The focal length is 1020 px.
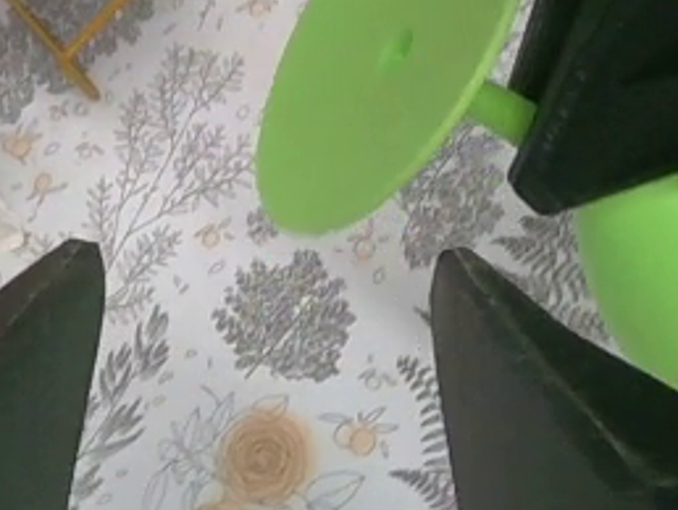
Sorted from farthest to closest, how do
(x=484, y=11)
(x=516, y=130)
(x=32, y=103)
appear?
(x=32, y=103), (x=516, y=130), (x=484, y=11)

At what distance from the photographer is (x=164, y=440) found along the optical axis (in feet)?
1.484

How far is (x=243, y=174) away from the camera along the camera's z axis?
1.554 feet

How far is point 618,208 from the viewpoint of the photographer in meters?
0.200

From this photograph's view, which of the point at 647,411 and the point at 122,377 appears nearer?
the point at 647,411

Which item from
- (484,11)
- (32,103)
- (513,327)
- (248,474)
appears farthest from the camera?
(32,103)

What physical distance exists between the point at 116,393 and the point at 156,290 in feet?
0.160

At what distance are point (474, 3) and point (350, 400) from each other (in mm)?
296

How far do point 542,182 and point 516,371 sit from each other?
0.295ft

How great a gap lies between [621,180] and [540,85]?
0.074ft

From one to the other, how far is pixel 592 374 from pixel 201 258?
38.0 cm

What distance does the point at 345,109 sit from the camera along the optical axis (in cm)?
18.0

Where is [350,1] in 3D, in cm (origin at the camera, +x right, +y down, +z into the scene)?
(0.2, -4.9, 19.6)

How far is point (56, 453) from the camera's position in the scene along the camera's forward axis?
0.126 meters

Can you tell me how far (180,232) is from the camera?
1.556 ft

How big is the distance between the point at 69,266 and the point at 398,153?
0.178 feet

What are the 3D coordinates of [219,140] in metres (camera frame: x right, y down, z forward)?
(-0.057, -0.055, 0.481)

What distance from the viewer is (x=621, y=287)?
213 millimetres

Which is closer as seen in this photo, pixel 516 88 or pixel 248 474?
pixel 516 88

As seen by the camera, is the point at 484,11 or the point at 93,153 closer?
the point at 484,11

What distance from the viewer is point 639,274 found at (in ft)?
0.679

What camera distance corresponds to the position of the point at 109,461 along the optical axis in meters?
0.456

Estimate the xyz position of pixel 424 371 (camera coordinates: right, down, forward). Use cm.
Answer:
(3.5, 4.7, 43.3)
